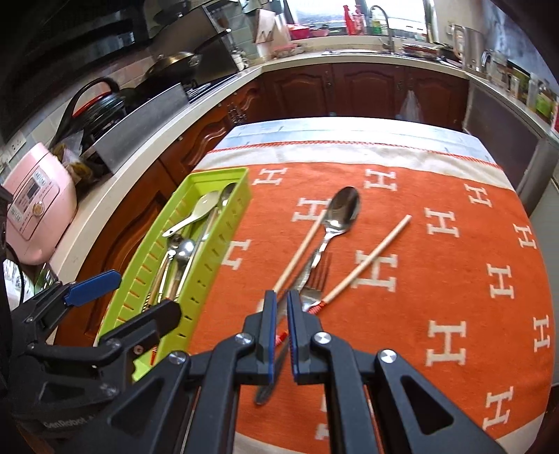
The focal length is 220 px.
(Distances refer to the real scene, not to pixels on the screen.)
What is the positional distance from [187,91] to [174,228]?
0.80 metres

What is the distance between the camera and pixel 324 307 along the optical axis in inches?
7.70

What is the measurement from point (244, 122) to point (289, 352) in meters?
0.84

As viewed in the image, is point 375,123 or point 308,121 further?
point 308,121

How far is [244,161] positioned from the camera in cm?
39.0

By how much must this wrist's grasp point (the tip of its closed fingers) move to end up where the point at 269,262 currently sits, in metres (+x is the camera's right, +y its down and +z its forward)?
(-0.013, -0.012, 0.112)

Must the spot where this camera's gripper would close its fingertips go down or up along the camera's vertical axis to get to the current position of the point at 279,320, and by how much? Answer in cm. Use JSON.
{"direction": "down", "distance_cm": 4.1}

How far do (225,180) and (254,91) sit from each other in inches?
30.98

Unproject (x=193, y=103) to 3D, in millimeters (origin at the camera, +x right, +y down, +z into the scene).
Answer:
(-276, -437, 538)

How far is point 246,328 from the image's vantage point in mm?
86

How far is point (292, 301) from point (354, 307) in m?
0.11

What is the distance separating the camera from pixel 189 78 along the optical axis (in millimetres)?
630

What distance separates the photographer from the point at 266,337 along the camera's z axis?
0.260 feet

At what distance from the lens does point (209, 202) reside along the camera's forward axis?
315 millimetres

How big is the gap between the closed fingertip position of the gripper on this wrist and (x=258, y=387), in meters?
0.10

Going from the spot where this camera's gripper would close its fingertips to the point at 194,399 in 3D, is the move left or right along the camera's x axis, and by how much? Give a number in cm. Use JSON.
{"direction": "left", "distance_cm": 3.2}

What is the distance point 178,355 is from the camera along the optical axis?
63 mm

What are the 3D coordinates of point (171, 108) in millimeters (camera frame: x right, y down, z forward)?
(-309, -376, 463)

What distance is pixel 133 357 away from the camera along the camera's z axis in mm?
69

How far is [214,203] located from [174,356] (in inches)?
10.69

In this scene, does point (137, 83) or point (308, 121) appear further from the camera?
point (137, 83)

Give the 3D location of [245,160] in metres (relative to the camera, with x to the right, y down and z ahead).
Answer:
(-0.069, -0.155, 0.391)

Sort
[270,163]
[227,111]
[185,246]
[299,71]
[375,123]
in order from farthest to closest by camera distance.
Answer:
[299,71] → [227,111] → [375,123] → [270,163] → [185,246]

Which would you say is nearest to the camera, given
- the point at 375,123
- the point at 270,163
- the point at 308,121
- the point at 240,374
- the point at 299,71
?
the point at 240,374

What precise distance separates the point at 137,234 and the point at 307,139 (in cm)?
42.2

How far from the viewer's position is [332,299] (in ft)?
0.65
